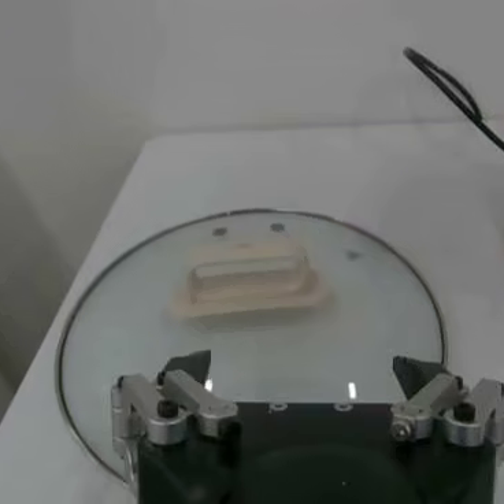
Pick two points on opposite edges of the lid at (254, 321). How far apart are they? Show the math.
True span: about 28.6 cm
Opposite edges: (56, 374), (420, 278)
Apparent span = sqrt((420 - 56)^2 + (374 - 278)^2) = 376 px
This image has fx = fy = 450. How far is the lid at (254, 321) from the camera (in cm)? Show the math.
Depth = focal length * true span / apparent span = 450 * 28.6 / 376 = 34.2 cm
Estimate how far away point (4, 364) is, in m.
0.913
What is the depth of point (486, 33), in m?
0.531
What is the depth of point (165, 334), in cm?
33.6
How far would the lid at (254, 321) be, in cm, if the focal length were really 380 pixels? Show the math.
Depth = focal length * true span / apparent span = 380 * 28.6 / 376 = 28.9 cm
